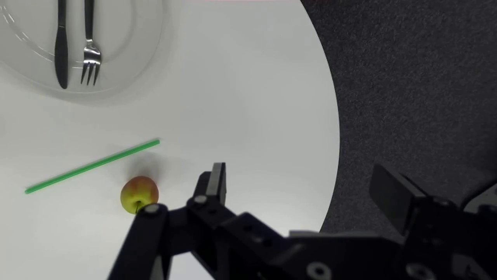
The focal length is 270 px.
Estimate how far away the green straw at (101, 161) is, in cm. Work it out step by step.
Real size ~ 25.5 cm
Edge pixels: (24, 191), (159, 140)
Apparent size = sqrt((159 - 24)**2 + (191 - 140)**2) = 144 px
Depth = focal length * real size / apparent size = 270 * 25.5 / 144 = 47.8 cm
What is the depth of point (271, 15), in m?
0.465
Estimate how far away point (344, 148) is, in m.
1.432
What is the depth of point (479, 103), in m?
1.519
